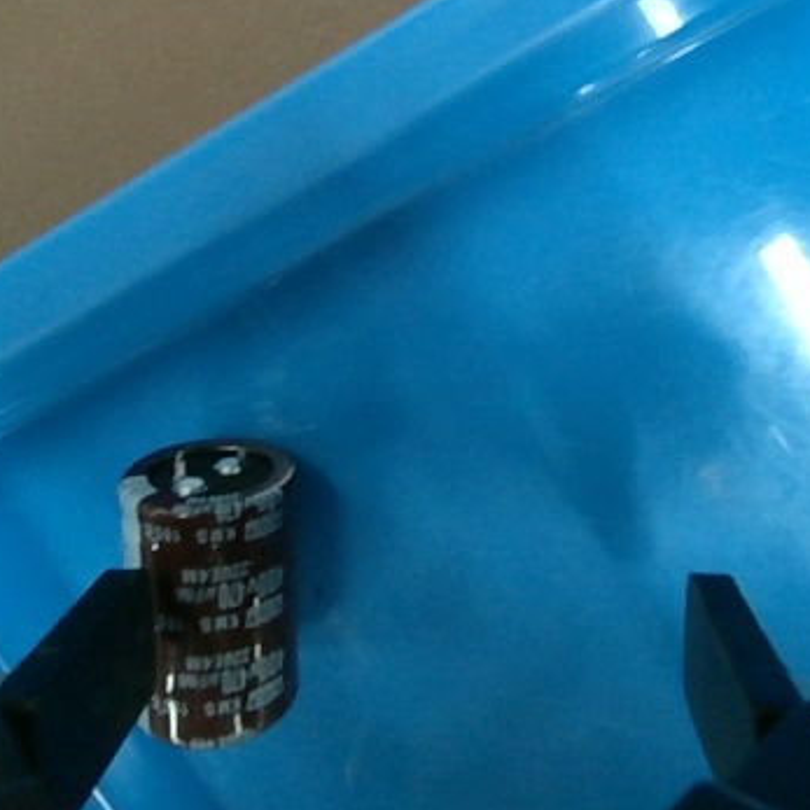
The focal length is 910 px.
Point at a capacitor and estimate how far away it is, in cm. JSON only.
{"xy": [201, 503], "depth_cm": 14.9}
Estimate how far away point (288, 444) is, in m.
0.172
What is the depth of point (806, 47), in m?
0.147
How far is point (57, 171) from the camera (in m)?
0.166
